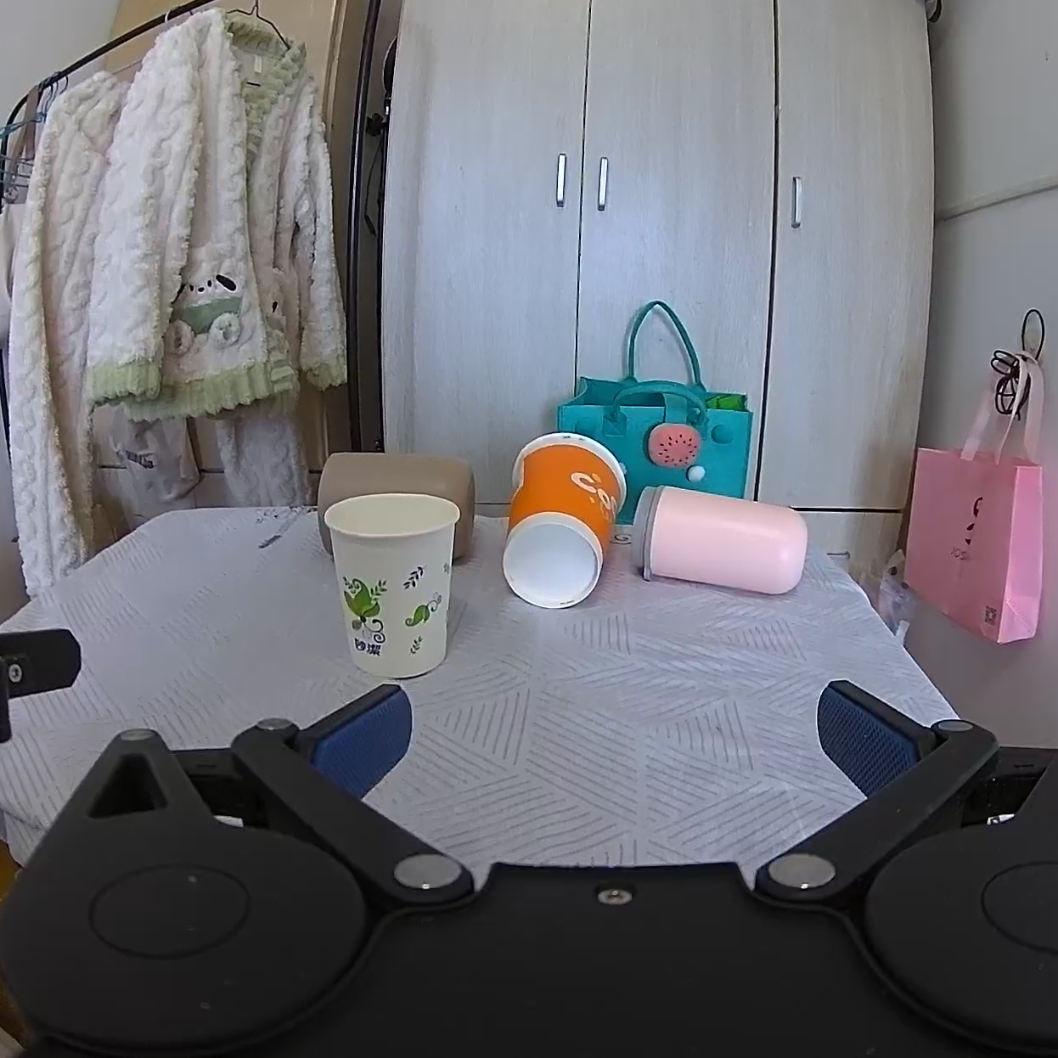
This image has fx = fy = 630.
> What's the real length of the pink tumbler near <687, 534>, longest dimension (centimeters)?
Estimated 11.6 centimeters.
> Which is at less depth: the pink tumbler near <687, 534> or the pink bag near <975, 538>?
I'd say the pink tumbler.
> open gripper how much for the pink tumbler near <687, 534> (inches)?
My estimate is 2.4 inches.
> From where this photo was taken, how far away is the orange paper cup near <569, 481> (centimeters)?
That's 41.8 centimeters.
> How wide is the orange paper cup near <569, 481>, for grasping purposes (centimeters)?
Looks like 6.7 centimeters.
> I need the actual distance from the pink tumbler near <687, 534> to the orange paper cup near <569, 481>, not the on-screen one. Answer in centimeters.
I get 8.6 centimeters.
